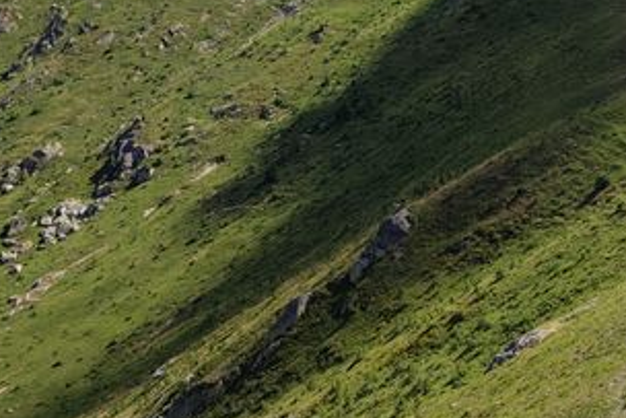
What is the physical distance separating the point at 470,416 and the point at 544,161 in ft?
95.2

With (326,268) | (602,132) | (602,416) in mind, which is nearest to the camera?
(602,416)

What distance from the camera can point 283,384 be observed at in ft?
204

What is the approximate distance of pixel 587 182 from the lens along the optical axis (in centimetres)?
5686

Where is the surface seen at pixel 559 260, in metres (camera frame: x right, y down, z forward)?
(15.35, 3.32, 50.59)

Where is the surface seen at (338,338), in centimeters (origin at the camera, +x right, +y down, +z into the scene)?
(205, 929, 6142)

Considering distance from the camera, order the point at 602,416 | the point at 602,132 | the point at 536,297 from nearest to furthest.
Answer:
the point at 602,416
the point at 536,297
the point at 602,132

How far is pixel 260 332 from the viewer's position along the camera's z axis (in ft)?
235

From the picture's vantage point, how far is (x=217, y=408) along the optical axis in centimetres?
6564

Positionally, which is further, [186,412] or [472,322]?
[186,412]

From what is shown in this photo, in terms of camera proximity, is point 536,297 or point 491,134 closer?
point 536,297

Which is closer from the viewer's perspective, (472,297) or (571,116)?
(472,297)

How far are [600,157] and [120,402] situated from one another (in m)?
51.0

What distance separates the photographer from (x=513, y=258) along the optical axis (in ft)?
180

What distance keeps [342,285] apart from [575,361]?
103 feet

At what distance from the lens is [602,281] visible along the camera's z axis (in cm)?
4510

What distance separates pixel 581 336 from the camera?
3802 centimetres

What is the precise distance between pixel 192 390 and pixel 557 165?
110 feet

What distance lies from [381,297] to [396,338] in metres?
6.80

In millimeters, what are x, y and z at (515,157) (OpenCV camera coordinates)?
(16203, -4024, 64760)

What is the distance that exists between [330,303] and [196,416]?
12917mm

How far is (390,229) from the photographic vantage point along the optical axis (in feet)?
216

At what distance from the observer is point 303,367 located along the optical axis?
6195 cm
